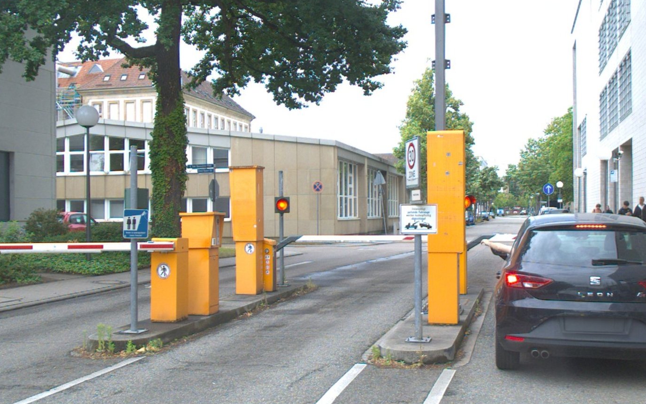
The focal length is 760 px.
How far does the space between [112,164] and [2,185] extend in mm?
18410

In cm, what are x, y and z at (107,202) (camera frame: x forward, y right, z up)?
(4235, -1196, -5)

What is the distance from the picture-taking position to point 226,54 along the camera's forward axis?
2507 centimetres

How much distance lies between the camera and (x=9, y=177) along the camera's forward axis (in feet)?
85.8

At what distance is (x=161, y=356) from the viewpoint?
319 inches

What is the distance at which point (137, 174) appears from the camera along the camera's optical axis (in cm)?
4168

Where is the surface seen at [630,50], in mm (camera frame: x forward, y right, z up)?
(36044, 14786, 6916)

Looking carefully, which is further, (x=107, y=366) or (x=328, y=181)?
(x=328, y=181)

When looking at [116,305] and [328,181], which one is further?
[328,181]

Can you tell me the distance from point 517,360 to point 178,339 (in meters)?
4.07

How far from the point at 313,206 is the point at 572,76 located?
48178mm

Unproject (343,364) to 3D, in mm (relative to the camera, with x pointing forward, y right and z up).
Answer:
(7321, 200, -1495)

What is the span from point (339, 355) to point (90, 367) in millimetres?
2493

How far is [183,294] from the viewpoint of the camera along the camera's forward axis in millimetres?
9673

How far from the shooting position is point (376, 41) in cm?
2174

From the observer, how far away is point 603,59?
48209 mm

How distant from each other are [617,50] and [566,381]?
38597 millimetres

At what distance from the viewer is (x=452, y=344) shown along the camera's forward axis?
7741 mm

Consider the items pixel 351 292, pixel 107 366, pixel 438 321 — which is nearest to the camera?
pixel 107 366

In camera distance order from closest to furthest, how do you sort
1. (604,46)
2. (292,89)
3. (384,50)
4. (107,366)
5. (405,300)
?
(107,366) → (405,300) → (384,50) → (292,89) → (604,46)

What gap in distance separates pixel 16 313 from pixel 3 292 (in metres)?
2.56

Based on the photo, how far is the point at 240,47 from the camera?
26070 mm
